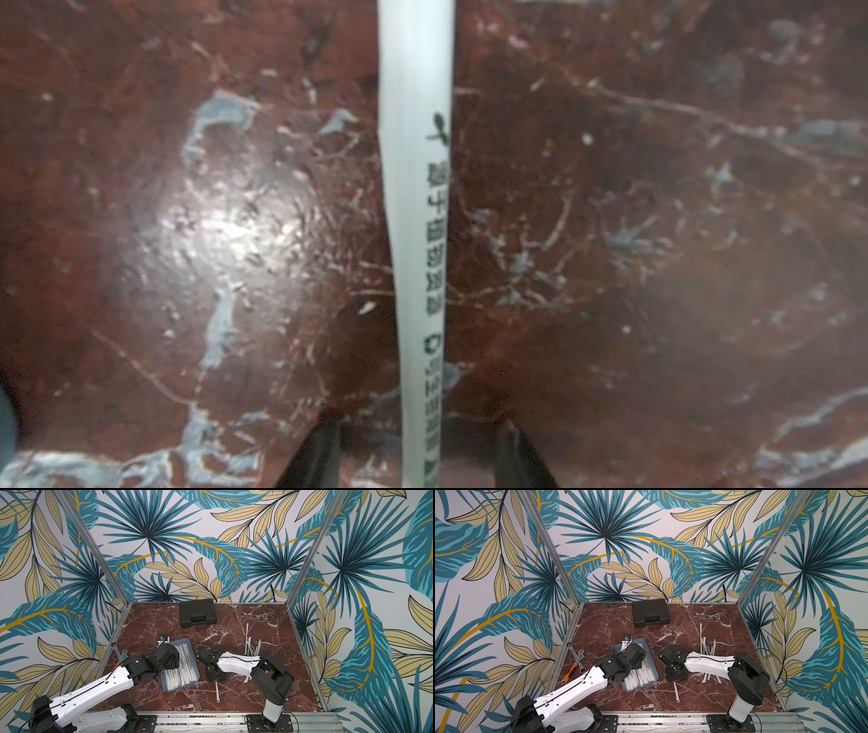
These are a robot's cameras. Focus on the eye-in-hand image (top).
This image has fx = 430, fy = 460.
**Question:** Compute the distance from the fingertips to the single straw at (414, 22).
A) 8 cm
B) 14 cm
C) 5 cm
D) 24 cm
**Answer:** A

